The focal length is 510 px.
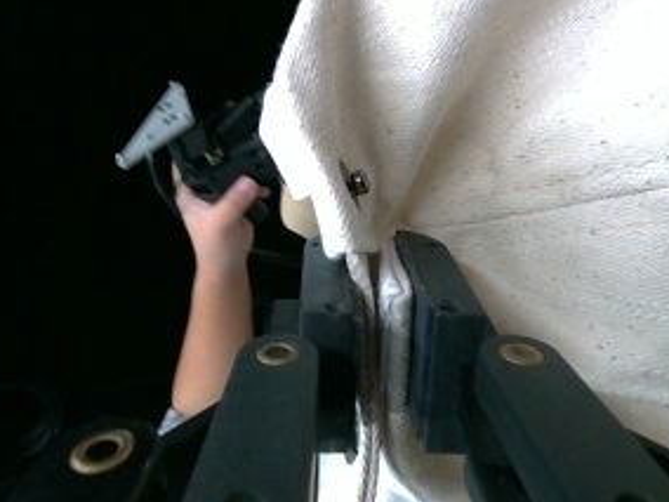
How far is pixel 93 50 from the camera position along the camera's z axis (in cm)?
103.1

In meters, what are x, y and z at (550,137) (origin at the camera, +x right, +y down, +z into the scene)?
(0.063, -0.033, 0.150)

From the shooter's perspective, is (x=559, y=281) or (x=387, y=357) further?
(x=559, y=281)

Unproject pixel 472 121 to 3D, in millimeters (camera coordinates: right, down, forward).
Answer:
(41, -38, 151)

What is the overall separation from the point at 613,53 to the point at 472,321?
0.109 meters

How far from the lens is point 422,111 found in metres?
0.132

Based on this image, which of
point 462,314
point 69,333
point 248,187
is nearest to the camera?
point 462,314

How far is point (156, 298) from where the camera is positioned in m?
1.285

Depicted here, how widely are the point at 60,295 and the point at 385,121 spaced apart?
4.024ft

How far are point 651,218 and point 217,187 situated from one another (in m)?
0.397

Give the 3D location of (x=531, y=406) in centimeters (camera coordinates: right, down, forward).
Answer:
(2.4, 1.9, 6.2)

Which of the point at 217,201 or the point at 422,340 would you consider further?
the point at 217,201

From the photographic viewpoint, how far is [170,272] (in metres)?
1.278

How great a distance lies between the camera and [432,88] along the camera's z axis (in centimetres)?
13.0

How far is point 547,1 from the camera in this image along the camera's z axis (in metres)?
0.142

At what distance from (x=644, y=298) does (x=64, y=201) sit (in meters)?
1.178

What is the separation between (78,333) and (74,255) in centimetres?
20.3

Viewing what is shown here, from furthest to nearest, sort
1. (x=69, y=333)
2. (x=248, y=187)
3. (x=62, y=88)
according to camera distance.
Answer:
1. (x=69, y=333)
2. (x=62, y=88)
3. (x=248, y=187)

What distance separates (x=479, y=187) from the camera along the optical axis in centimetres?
15.5

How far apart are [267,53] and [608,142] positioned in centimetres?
119.3

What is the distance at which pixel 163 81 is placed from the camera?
43.83 inches

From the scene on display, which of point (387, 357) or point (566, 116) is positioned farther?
point (566, 116)

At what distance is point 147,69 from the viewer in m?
1.090
